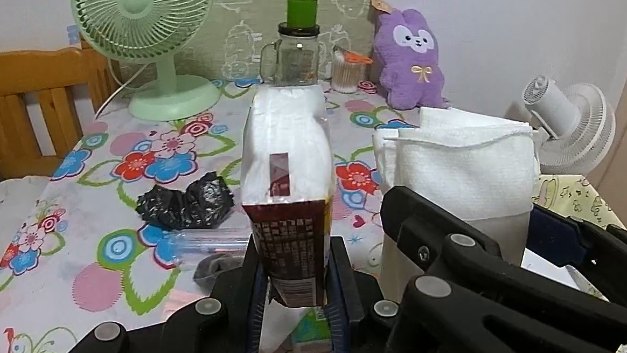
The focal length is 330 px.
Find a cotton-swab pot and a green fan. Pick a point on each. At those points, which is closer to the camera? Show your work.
Cotton-swab pot: pixel (345, 73), depth: about 63.4 cm
Green fan: pixel (143, 13), depth: about 38.9 cm
Compare the depths: 38.9 < 63.4
Closer to the camera: green fan
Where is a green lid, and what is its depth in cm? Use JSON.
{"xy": [301, 13], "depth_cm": 51.3}
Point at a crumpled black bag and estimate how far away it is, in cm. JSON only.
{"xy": [186, 198], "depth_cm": 33.2}
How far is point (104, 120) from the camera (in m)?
0.524
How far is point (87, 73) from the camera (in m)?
0.601
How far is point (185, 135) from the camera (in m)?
0.496
